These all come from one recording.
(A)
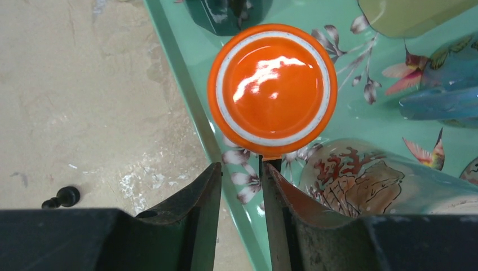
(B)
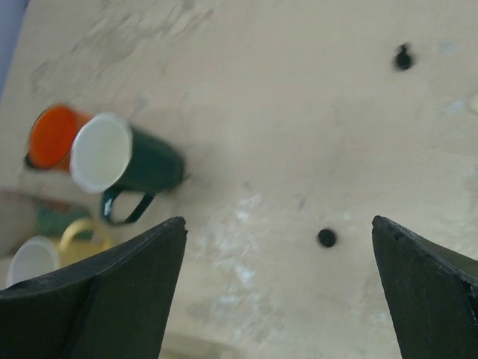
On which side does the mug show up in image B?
Left
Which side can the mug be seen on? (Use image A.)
Right
